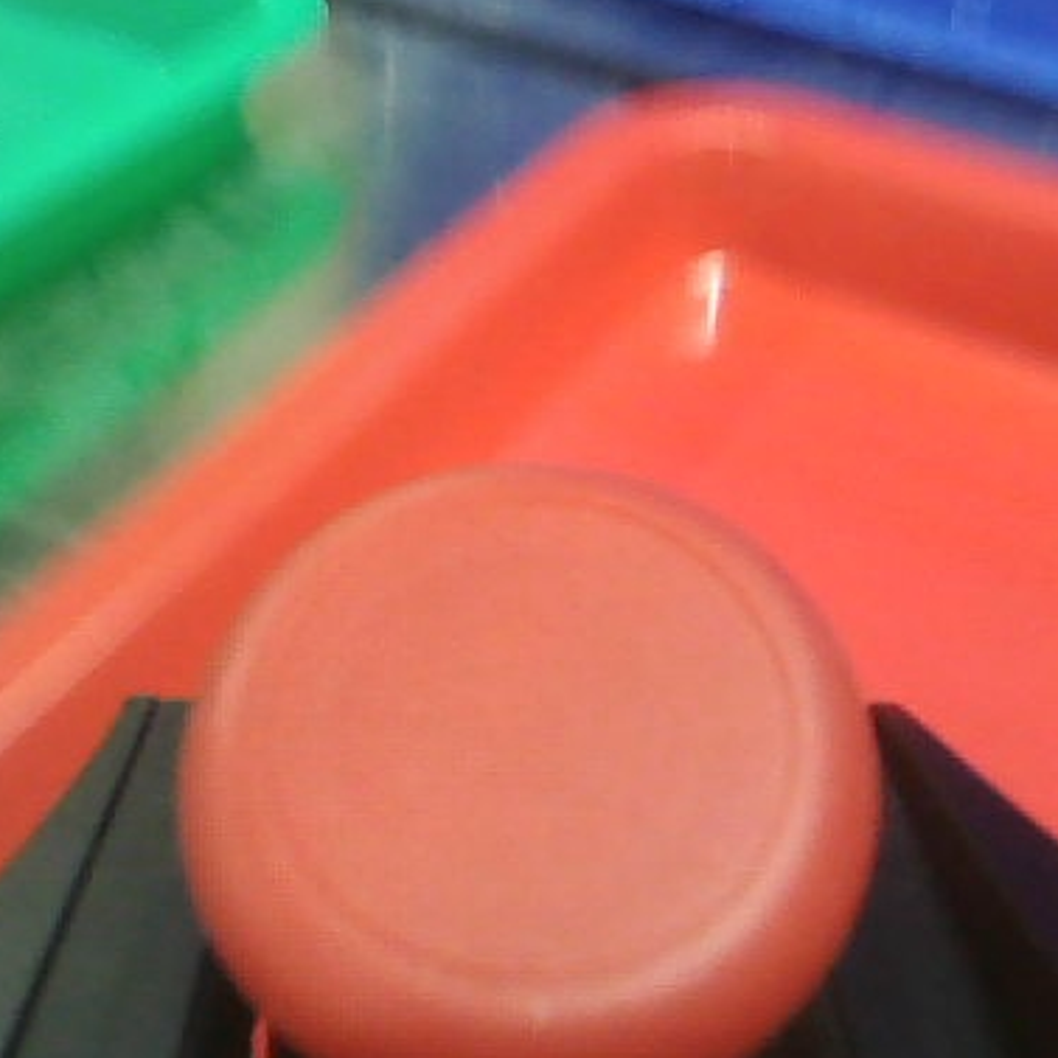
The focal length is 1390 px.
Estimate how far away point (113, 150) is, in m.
0.271
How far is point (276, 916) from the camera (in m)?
0.072
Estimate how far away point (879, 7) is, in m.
0.358
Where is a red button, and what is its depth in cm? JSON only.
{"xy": [523, 775], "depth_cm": 7.6}
